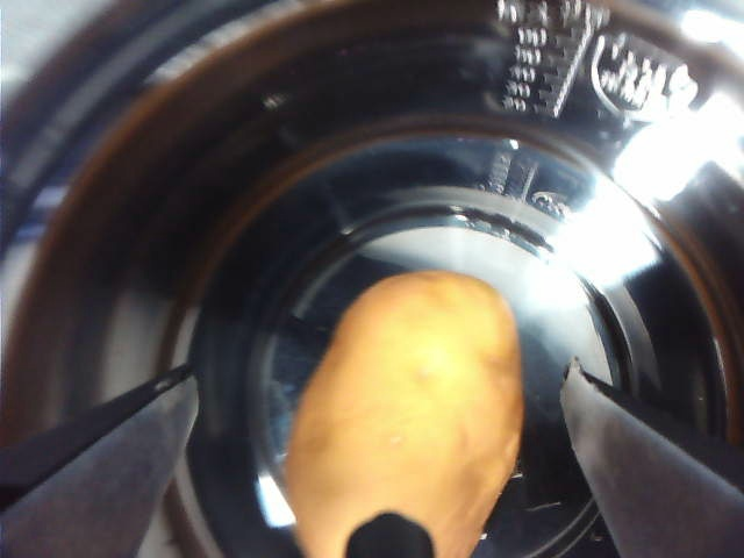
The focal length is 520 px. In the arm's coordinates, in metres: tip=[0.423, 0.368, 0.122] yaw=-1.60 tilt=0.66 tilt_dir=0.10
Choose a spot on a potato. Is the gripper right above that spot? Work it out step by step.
Potato: at (407, 429)
Spot straight below the gripper: (380, 378)
Offset right in the image ≈ 0.007 m
Offset up in the image ≈ -0.013 m
Image right, in the arm's axes = (cos(yaw), sin(yaw)) = (cos(-1.60), sin(-1.60)) = (-0.029, -1.000)
Image up, in the arm's axes = (-sin(yaw), cos(yaw)) = (1.000, -0.029)
Move = offset right × image right + offset up × image up = 0.007 × (-0.029, -1.000) + (-0.013) × (1.000, -0.029) = (-0.013, -0.007) m
New position = tip + move = (0.423, 0.368) + (-0.013, -0.007) = (0.410, 0.361) m
Distance to move = √((-0.013)² + (-0.007)²) = 0.015 m
Lined up (within 0.02 m)? 0.015 < 0.02, so yes
